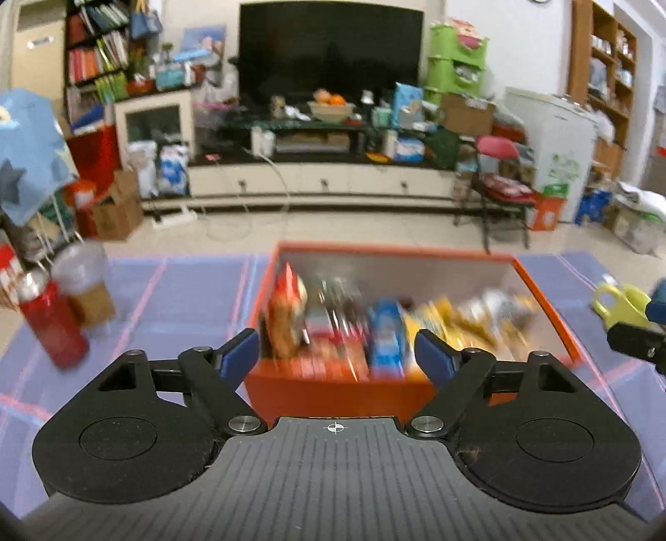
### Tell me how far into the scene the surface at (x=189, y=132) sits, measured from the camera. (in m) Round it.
Approximately 1.4 m.

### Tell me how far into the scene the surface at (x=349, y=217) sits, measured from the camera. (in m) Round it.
Approximately 1.5 m.

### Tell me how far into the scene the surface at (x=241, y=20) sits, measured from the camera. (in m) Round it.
Approximately 1.2 m.

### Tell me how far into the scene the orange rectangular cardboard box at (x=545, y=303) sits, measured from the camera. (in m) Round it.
Approximately 0.3 m.

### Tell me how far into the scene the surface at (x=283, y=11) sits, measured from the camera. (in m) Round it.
Approximately 1.2 m.

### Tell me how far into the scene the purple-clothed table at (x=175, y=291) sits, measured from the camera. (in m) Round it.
Approximately 0.4 m.

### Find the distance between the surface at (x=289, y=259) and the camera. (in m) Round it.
Looks like 0.3 m.

